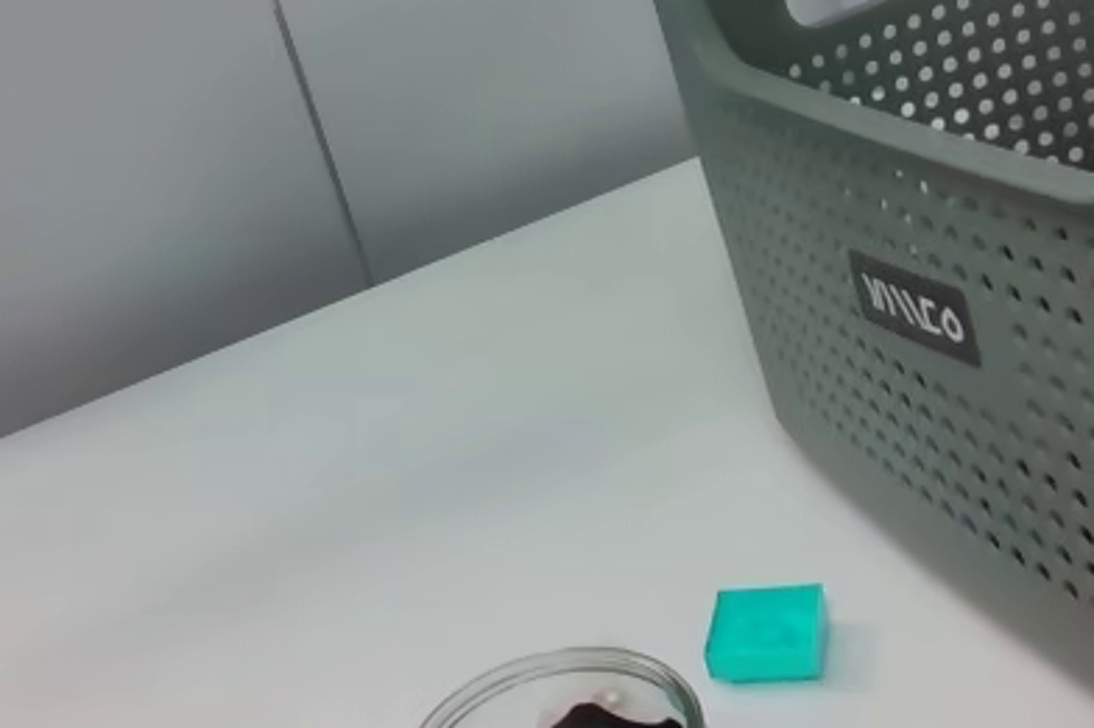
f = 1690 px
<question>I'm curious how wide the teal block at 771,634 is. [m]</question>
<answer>0.035 m, roughly.</answer>
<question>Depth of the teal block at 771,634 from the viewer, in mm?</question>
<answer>506 mm or so.</answer>
